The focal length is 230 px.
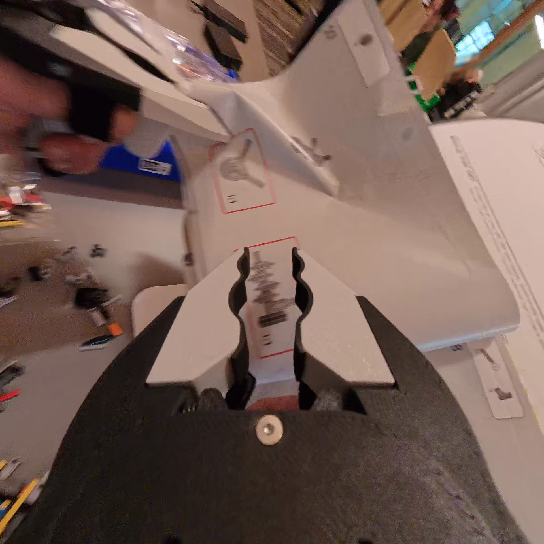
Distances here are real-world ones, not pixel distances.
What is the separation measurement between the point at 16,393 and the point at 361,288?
0.34m

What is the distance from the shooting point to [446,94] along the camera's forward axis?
2369 mm

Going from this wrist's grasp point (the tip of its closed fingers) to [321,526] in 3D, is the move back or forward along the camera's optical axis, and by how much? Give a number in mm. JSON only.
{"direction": "back", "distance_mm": 115}

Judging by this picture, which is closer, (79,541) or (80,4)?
(79,541)

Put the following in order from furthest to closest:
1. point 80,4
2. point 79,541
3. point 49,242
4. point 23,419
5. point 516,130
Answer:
point 49,242
point 23,419
point 516,130
point 80,4
point 79,541

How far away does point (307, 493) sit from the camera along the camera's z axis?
0.135 ft

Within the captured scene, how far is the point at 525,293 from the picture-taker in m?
0.17

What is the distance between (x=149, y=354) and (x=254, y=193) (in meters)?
0.15

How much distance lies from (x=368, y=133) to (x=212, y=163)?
12.1 cm

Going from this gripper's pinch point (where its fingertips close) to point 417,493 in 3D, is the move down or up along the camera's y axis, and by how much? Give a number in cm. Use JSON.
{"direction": "down", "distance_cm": 5.5}

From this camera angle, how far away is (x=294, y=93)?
0.17m

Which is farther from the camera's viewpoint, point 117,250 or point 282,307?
point 117,250

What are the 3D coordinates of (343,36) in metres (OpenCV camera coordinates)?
(0.047, -0.156, 0.151)

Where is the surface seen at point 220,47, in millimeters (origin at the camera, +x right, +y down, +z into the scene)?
(-127, -549, 559)

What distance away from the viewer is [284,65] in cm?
245.1

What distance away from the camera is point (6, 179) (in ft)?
0.89

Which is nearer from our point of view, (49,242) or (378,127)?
(378,127)

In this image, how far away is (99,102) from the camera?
0.14 meters

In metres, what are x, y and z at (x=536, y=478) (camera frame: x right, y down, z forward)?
(0.162, 0.126, 0.139)

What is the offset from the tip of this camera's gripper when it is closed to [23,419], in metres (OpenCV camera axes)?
(-0.249, 0.162, 0.075)

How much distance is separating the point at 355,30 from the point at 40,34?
0.17 m

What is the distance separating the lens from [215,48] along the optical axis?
56.5cm

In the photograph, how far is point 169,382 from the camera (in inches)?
2.45

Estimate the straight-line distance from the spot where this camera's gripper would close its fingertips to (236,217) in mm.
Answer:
52

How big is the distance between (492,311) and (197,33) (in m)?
0.82

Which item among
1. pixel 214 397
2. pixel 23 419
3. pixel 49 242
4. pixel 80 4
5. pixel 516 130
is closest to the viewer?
pixel 214 397

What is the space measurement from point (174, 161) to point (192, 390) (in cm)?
37.4
